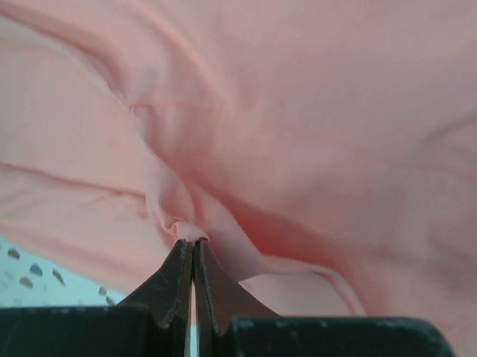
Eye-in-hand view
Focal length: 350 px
* **the cloth located at (290, 123) lateral position vs fingertips:** 5.0 cm right.
* **fingers to the cloth located at (290, 123) forward along the gripper's pointing direction:** 6.9 cm.
